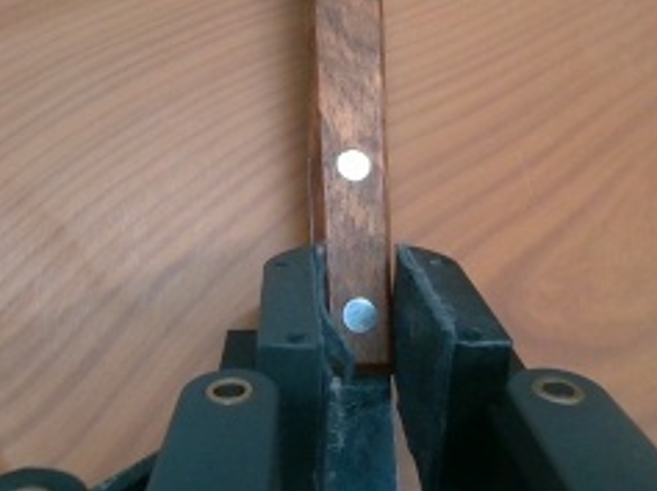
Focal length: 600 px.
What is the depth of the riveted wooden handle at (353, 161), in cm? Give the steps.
Actual size ≈ 1.2 cm
Edges: (311, 163), (383, 161)
Size in pixels = √((383 − 311)² + (163 − 161)²) = 72 px
Distance from the camera = focal length × actual size ÷ size in pixels = 600 × 1.2 ÷ 72 = 10.0 cm
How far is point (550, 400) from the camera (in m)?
0.069
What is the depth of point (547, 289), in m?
0.132
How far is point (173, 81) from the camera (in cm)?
11.8
